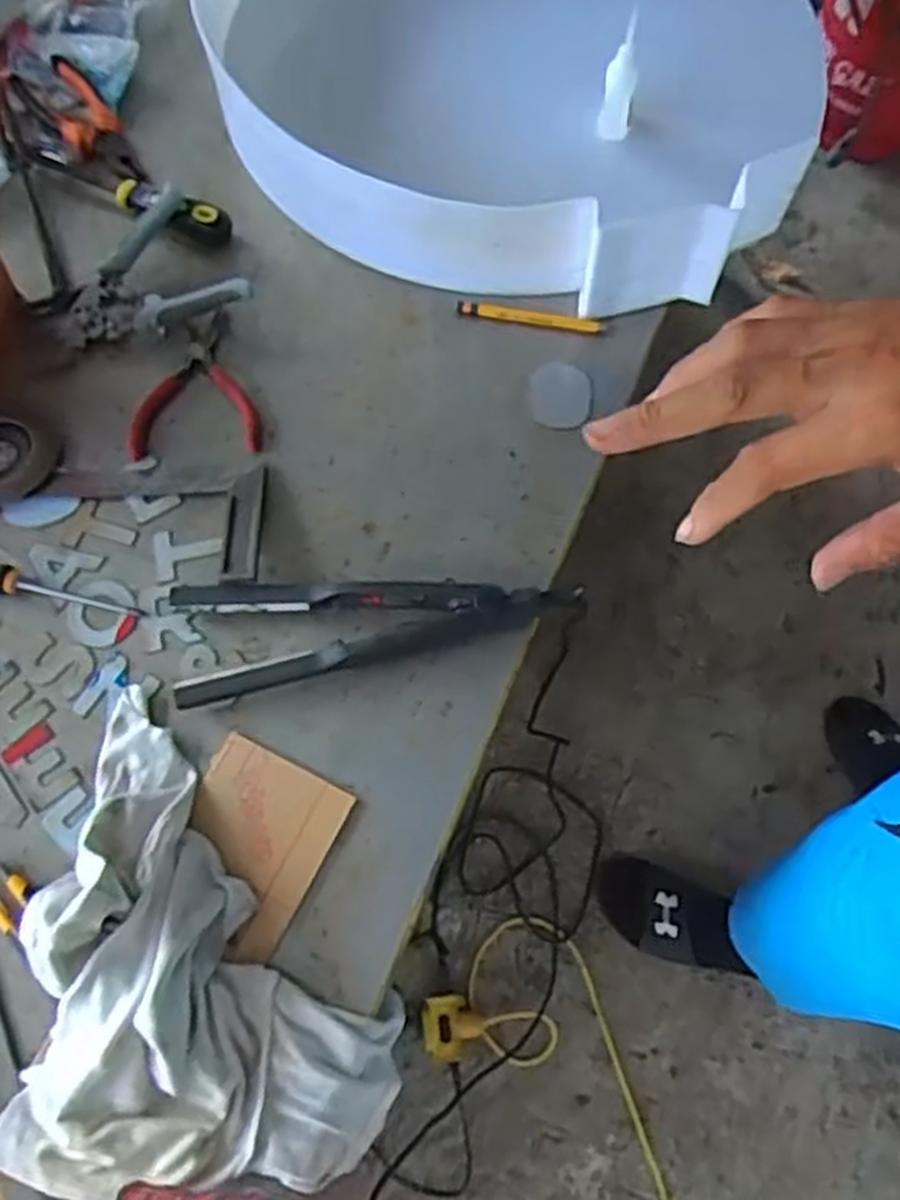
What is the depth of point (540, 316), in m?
0.779
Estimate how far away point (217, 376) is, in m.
0.752
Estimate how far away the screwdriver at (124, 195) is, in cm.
82.4
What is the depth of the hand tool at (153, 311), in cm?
78.2
